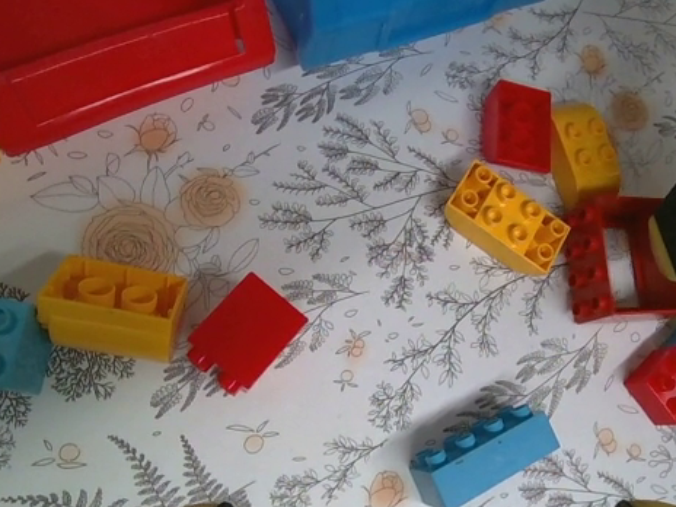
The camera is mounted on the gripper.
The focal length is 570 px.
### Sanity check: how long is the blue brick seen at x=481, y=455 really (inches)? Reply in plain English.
I'd put the blue brick seen at x=481, y=455 at 2.7 inches.

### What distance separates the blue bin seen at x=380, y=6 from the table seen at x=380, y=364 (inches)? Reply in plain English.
roughly 6.5 inches

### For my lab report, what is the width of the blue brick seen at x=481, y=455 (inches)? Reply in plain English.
roughly 1.1 inches

